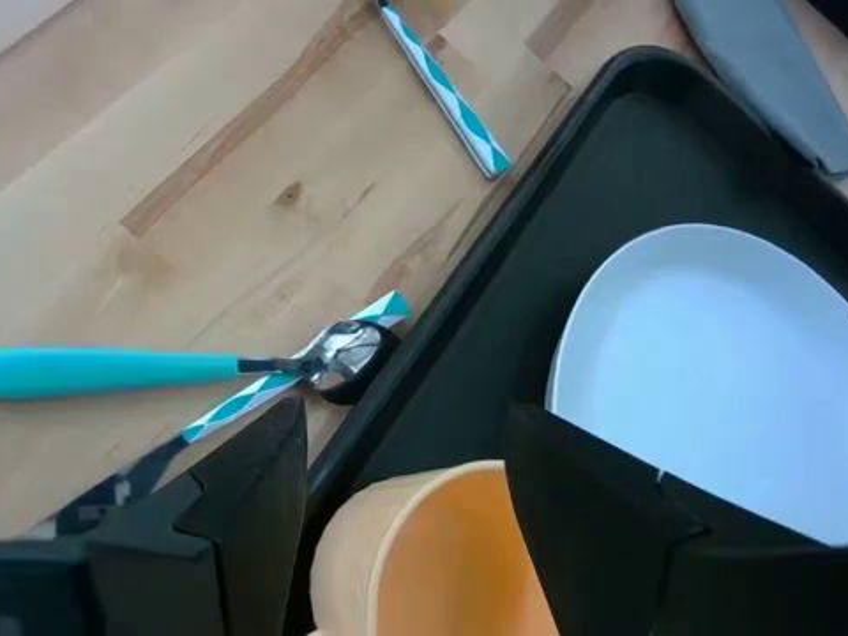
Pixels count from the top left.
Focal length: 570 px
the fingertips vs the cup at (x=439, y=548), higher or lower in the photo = higher
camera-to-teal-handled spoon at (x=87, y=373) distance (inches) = 9.0
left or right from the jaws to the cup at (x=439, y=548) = right
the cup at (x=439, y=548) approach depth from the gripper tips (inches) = 3.9
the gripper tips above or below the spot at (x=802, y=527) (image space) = above
